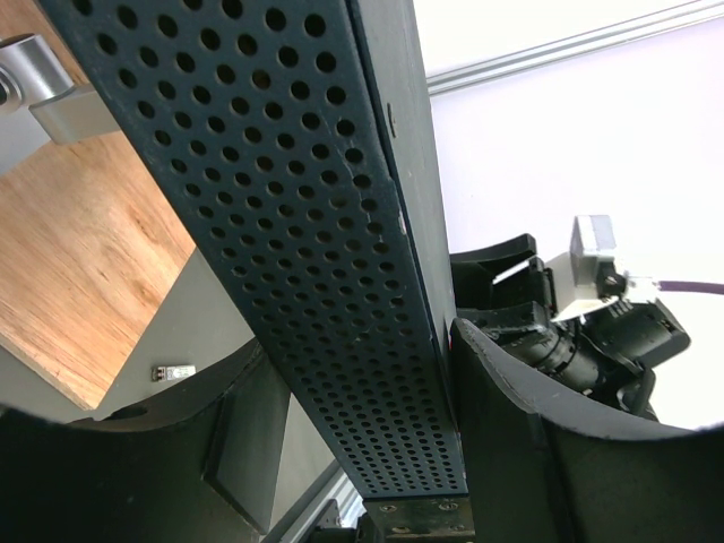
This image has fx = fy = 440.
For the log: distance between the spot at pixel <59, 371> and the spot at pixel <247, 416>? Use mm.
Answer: 316 mm
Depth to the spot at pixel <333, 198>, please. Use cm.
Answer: 7.9 cm
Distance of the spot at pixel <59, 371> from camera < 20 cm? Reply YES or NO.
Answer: NO
